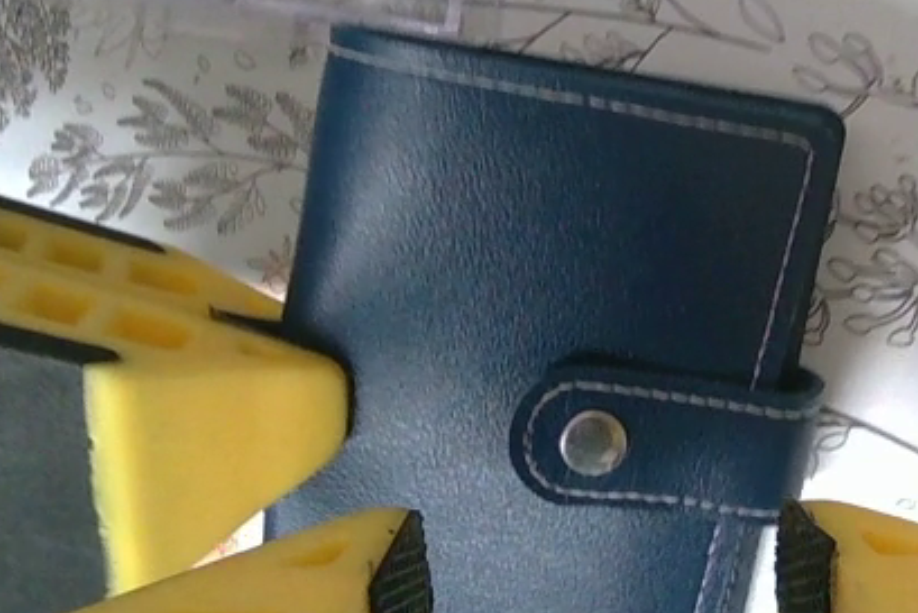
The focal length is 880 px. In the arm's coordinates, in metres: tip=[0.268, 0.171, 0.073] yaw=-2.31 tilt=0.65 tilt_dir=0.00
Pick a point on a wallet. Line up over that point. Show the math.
Wallet: pixel (557, 257)
Where the gripper would land: (718, 460)
Offset right in the picture ≈ -0.019 m
Offset up in the picture ≈ 0.030 m
Picture right, in the arm's axes = (cos(yaw), sin(yaw)) = (cos(-2.31), sin(-2.31)) = (-0.674, -0.739)
Picture up, in the arm's axes = (-sin(yaw), cos(yaw)) = (0.739, -0.674)
Move = offset right · picture right + offset up · picture up = -0.019 · (-0.674, -0.739) + 0.030 · (0.739, -0.674) = (0.035, -0.006) m
New position = tip + move = (0.268, 0.171) + (0.035, -0.006) = (0.303, 0.165) m
Distance to move = √(0.035² + (-0.006)²) = 0.036 m
Lined up before moving (within 0.02 m)? 0.036 ≥ 0.02, so no
